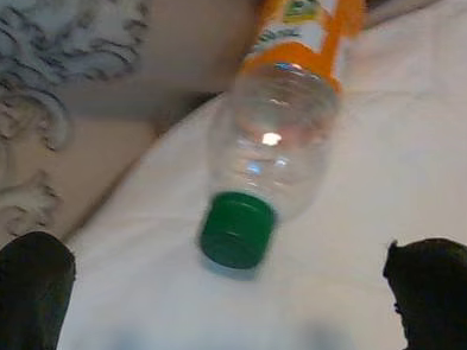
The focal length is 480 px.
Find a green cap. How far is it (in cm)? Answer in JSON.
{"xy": [240, 221], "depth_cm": 18.1}
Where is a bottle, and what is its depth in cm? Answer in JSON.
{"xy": [272, 123], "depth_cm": 20.0}
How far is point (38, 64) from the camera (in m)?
0.198
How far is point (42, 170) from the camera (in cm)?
22.5
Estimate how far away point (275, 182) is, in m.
0.196
